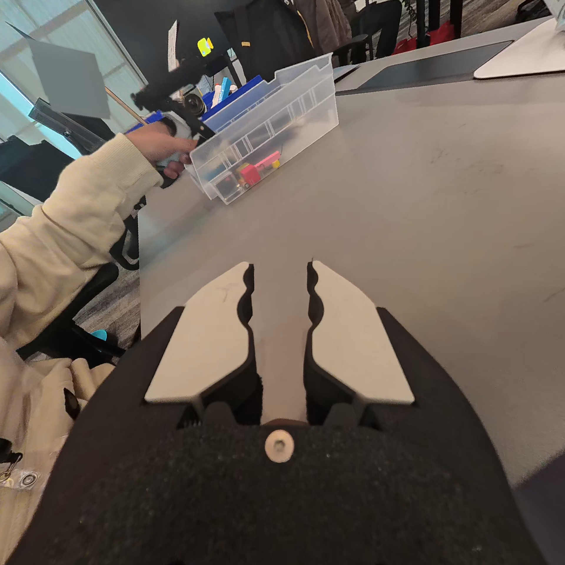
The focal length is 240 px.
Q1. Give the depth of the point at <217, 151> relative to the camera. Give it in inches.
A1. 14.9

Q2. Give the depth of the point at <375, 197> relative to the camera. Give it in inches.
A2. 10.5

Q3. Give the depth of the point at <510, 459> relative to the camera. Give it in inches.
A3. 4.2

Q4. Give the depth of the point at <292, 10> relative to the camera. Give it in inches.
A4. 50.1

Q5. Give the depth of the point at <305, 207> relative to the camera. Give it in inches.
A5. 12.4

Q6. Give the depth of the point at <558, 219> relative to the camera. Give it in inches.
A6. 6.5

